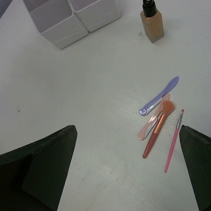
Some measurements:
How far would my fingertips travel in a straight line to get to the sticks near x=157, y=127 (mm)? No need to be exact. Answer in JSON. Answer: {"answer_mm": 185}
